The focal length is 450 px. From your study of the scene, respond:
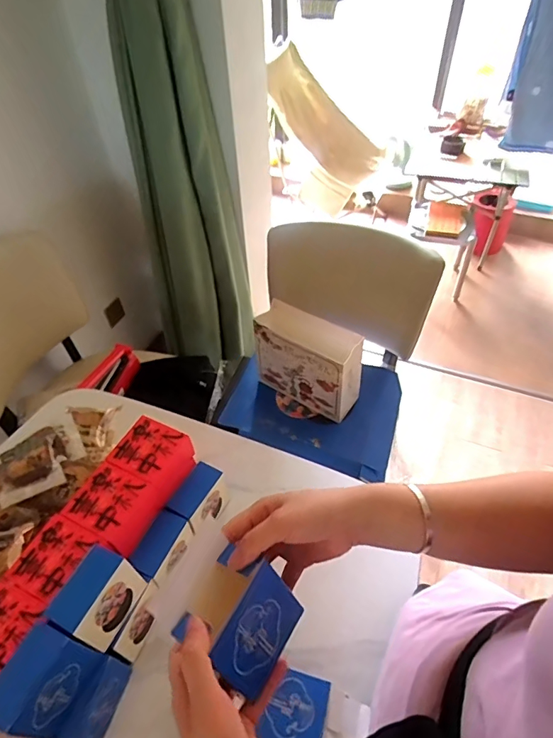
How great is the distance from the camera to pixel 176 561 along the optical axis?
0.635 metres

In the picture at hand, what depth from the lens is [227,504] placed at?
714 mm

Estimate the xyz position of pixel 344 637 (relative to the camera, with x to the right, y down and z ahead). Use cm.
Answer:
(10.5, 41.0, 69.1)

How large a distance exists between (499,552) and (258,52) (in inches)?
61.07

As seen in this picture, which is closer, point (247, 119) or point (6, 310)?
point (6, 310)

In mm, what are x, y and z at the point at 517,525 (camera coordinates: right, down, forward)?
(211, 137, 396)

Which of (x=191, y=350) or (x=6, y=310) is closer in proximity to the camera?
(x=6, y=310)

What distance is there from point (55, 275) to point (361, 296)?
85.1 centimetres

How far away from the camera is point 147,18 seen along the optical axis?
105.7 cm

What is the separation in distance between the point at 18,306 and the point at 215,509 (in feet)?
2.786

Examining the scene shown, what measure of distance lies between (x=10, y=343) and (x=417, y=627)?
3.715 ft

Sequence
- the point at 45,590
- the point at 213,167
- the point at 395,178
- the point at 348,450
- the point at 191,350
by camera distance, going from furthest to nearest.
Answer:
the point at 395,178, the point at 191,350, the point at 213,167, the point at 348,450, the point at 45,590

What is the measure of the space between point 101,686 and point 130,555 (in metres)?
0.142

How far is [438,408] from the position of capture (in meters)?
1.684

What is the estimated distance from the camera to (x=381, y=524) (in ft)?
1.329

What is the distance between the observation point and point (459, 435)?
5.318 feet

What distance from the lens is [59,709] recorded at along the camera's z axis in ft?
1.560

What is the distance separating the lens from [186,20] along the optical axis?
1080mm

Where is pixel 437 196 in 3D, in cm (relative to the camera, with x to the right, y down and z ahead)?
(80.3, -85.6, 225.3)

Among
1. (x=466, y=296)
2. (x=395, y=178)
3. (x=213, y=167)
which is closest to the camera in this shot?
(x=213, y=167)

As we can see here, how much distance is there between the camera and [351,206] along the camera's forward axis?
2.356 m

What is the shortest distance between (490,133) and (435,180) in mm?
314

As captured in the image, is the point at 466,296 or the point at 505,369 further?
the point at 466,296
